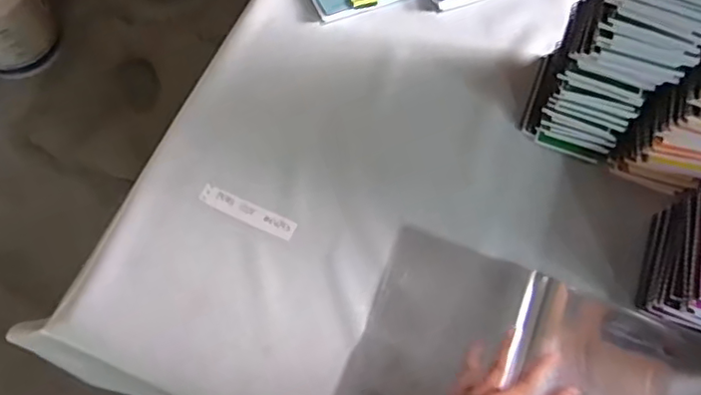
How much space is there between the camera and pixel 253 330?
2.114 ft

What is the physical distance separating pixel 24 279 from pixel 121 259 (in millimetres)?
1044

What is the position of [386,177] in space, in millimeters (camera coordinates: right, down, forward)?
(44, -25, 724)

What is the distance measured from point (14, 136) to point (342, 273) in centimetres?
149.0

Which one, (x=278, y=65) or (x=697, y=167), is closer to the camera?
(x=697, y=167)

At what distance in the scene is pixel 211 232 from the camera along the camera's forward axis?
2.267 ft

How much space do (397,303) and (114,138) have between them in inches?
50.87

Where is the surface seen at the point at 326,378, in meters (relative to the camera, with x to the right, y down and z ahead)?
(-0.026, 0.196, 0.631)

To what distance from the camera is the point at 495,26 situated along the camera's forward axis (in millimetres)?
838

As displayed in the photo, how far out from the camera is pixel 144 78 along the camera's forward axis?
1.809m

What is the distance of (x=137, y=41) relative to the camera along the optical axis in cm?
185.9

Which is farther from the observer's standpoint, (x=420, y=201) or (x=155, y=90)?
(x=155, y=90)

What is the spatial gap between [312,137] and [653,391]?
488 mm

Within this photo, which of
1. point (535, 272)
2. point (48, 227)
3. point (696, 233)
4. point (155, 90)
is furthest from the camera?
point (155, 90)

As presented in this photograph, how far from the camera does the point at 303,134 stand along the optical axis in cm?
75.1

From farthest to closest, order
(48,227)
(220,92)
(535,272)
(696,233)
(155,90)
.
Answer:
1. (155,90)
2. (48,227)
3. (220,92)
4. (535,272)
5. (696,233)

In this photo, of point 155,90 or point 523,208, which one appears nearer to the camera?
point 523,208

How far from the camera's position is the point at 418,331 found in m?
0.652

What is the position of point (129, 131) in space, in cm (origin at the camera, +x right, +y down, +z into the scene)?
(-63.5, -18.9, 169.6)

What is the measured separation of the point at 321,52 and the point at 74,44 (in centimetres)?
139.2

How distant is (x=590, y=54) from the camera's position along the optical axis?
598 mm

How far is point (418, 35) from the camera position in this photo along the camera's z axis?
0.812 metres

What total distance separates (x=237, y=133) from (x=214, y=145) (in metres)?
0.033
